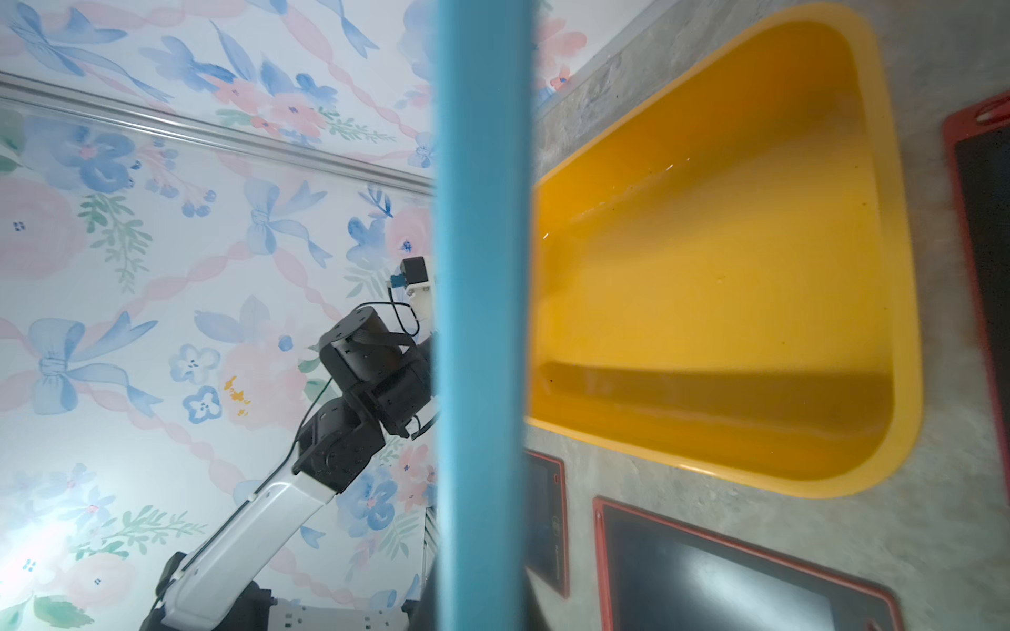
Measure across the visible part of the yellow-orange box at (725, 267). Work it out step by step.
Physical size ≈ 24.1 cm
Edge pixels: (725, 46), (725, 479)
Size in the image = 479 - 46 = 433 px
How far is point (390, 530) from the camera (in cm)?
86.4
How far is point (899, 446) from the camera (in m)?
0.15
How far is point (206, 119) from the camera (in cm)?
66.0
